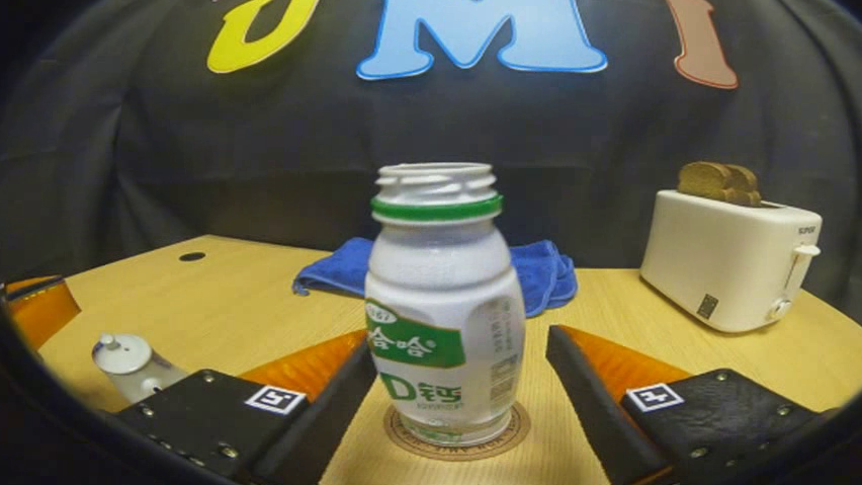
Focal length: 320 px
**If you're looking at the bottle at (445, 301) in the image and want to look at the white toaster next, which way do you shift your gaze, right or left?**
Right.

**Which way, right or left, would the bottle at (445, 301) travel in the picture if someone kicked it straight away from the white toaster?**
Left.

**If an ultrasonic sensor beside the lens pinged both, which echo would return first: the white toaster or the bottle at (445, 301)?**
The bottle.

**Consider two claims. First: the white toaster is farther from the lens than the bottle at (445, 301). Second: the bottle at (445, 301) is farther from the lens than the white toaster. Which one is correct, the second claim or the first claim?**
The first claim.

